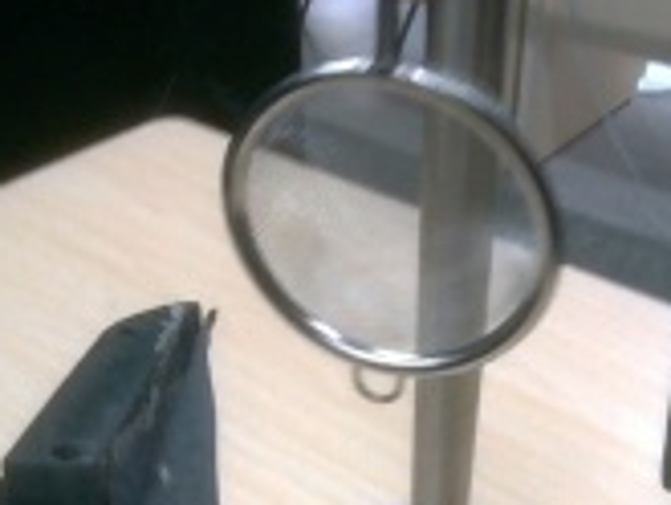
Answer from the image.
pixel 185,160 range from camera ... 0.691 m
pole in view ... yes
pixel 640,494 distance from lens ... 0.396 m
